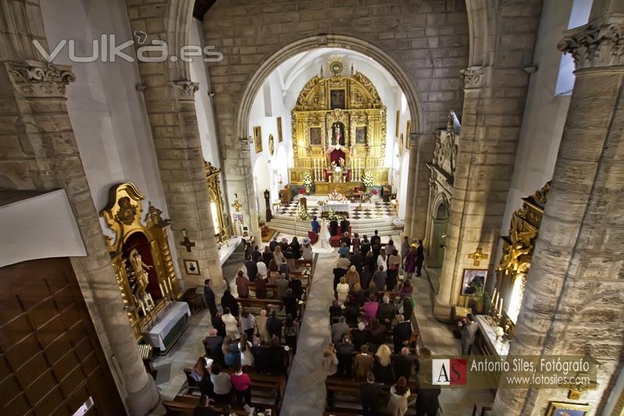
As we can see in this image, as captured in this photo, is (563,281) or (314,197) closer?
(563,281)

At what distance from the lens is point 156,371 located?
6637mm

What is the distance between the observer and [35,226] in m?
3.96

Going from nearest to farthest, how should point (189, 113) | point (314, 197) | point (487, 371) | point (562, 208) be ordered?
point (562, 208) < point (487, 371) < point (189, 113) < point (314, 197)

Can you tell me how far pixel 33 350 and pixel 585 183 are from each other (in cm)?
728

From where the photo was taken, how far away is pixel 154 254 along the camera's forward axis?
807 centimetres

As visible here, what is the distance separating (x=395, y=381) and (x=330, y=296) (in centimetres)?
384

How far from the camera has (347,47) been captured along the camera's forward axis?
10.6 m

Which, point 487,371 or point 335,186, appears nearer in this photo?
point 487,371

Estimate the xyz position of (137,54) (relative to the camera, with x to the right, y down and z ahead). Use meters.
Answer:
(-4.12, -3.63, 7.34)

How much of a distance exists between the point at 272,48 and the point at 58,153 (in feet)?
26.8

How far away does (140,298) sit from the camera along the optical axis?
7.57 m

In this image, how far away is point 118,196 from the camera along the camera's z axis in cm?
677

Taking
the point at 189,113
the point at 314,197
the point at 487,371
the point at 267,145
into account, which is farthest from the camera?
the point at 314,197

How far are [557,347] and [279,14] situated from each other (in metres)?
11.1

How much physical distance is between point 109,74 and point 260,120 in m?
9.28

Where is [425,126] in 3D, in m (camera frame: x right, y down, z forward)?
(3.85, -2.78, 10.54)

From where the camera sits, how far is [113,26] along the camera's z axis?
683 centimetres

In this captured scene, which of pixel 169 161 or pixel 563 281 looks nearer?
pixel 563 281

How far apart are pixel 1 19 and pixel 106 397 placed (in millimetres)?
5765

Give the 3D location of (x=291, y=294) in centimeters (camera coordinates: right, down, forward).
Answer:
(-52, 220, 788)

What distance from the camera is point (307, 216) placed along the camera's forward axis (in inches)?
626

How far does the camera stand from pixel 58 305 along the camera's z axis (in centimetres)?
457
